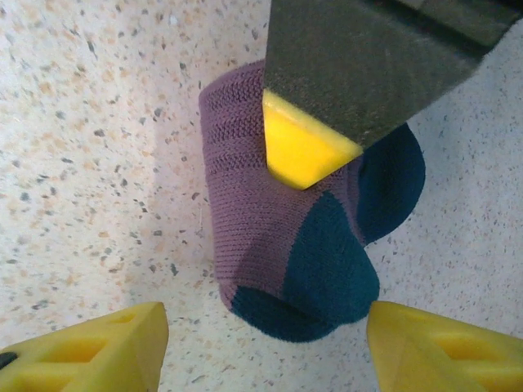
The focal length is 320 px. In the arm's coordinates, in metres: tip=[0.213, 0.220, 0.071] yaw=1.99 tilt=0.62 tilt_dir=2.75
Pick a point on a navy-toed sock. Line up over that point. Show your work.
Navy-toed sock: pixel (270, 221)
Spot straight below the gripper: (246, 301)
Error right in the image ~ 0.010 m
Error up in the image ~ 0.026 m
Image right, in the arm's axes = (cos(yaw), sin(yaw)) = (cos(1.99), sin(1.99)) = (-0.407, 0.913)
Image up, in the arm's axes = (-sin(yaw), cos(yaw)) = (-0.913, -0.407)
Move = error right * image right + error up * image up = 0.010 * (-0.407, 0.913) + 0.026 * (-0.913, -0.407) = (-0.028, -0.001) m
Goal = tip + move = (0.213, 0.220) + (-0.028, -0.001) = (0.185, 0.219) m
Length of the move = sqrt((-0.028)**2 + (-0.001)**2) = 0.028 m
Lined up before moving (within 0.02 m)? 0.028 >= 0.02, so no
